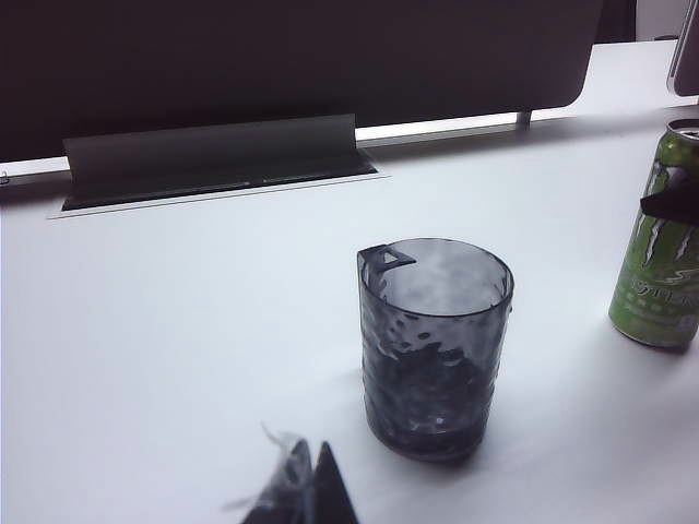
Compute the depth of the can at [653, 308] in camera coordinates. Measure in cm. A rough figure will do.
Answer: Depth: 33 cm.
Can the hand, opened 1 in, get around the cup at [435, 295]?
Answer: Nope.
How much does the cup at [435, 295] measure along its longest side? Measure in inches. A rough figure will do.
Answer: Looks like 5 in.
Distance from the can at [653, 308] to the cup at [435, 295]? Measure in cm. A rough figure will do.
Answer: It's about 16 cm.
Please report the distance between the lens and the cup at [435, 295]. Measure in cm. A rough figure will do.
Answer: 30 cm.
